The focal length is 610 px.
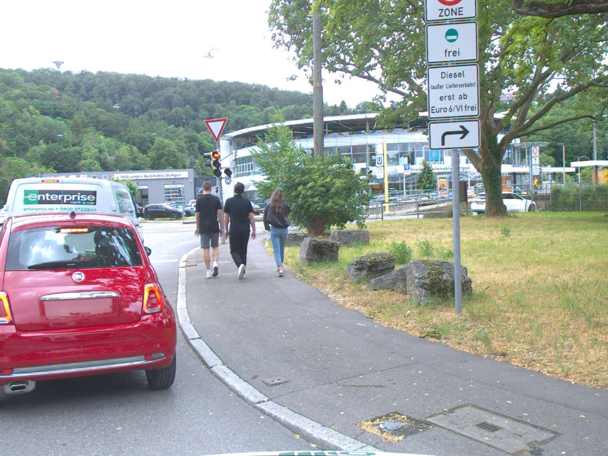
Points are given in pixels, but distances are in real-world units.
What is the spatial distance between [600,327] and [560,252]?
6757mm

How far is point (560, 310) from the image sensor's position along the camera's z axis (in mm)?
7213

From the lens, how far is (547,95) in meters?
27.1

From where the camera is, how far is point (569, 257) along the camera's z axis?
11.8 metres

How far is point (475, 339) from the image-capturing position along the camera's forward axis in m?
6.46

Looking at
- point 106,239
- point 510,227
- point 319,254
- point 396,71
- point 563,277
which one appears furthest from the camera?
point 510,227

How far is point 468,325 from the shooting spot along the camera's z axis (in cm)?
681

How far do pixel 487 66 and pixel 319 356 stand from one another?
3.76 meters

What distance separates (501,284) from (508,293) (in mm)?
788

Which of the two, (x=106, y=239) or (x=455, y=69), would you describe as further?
(x=455, y=69)

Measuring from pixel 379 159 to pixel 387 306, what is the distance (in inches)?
1358

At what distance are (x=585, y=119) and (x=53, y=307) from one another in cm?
3056

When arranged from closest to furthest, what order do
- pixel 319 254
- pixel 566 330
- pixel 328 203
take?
pixel 566 330 → pixel 319 254 → pixel 328 203

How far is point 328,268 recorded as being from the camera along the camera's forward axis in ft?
38.9

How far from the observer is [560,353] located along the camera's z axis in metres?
5.57

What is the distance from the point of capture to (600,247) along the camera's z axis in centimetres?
1334

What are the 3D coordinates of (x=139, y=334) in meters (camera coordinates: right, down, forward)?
(-1.30, 0.81, 4.84)

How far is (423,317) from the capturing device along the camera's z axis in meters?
7.27

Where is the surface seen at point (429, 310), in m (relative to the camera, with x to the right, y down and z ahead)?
(1.55, 0.97, 7.59)

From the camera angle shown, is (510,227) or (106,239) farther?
(510,227)

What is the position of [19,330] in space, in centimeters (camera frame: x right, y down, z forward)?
(-210, 72, 450)

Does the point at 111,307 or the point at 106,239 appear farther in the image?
the point at 106,239

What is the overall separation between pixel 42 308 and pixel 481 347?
13.3ft
